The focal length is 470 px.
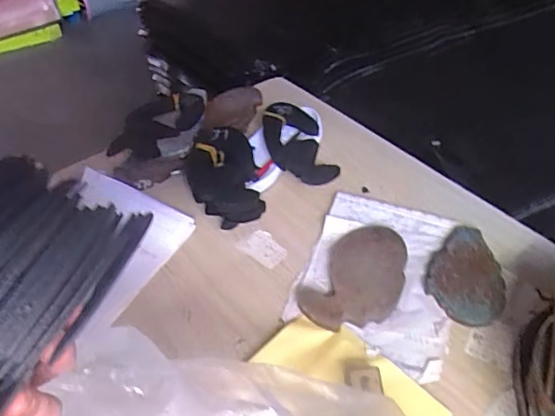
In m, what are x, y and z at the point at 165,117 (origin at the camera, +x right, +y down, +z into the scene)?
(-0.190, -0.154, 0.806)

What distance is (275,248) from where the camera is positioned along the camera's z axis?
69.0 centimetres

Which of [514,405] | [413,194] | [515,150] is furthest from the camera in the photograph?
[515,150]

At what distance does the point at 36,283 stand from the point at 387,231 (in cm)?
54.1

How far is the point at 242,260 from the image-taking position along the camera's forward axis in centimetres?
68.7

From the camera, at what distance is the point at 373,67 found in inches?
45.11

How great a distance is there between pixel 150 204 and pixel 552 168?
67.8 cm

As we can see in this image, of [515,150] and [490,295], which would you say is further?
[515,150]

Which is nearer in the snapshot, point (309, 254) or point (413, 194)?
point (309, 254)

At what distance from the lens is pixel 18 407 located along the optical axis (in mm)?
240

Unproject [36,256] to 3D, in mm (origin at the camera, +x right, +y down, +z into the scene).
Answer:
(-113, 23, 222)

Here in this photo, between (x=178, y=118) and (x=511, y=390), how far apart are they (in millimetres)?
626

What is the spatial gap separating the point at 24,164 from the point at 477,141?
2.644 ft

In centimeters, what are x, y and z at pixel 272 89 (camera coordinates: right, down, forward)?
(-1.0, -25.6, 102.8)

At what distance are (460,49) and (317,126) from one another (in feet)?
2.002

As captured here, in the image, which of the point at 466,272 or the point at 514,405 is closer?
the point at 514,405

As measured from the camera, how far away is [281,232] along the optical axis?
70.4cm

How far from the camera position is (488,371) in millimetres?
555

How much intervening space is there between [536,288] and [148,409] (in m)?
0.526

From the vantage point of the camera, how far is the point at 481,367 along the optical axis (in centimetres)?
56.1

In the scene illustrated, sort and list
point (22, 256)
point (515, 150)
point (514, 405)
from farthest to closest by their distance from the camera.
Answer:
1. point (515, 150)
2. point (514, 405)
3. point (22, 256)

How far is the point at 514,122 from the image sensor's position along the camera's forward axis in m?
0.843

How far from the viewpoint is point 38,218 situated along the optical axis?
0.234 metres
